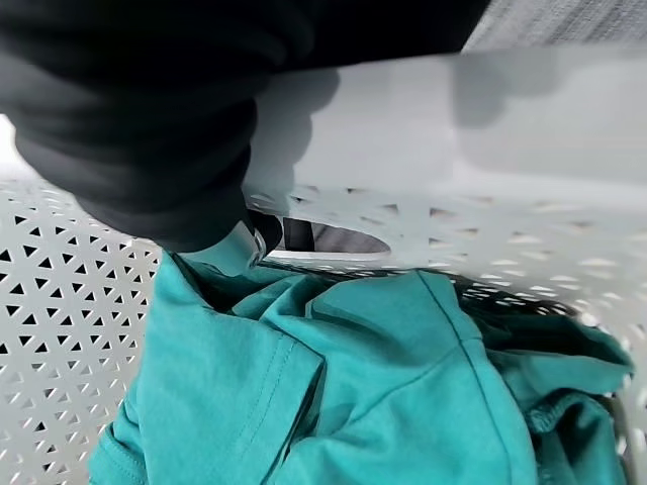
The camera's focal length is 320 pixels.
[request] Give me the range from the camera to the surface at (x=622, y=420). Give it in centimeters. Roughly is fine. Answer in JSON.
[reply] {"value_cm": 11}
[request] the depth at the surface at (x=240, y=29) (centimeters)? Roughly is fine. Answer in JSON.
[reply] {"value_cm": 5}
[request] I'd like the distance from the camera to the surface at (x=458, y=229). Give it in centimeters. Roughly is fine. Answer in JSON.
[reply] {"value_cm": 8}
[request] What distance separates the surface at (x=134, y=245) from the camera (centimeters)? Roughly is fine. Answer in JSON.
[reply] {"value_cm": 22}
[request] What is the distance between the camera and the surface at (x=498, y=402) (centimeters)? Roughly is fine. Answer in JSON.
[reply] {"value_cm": 10}
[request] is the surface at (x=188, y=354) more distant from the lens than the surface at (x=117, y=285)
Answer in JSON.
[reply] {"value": false}
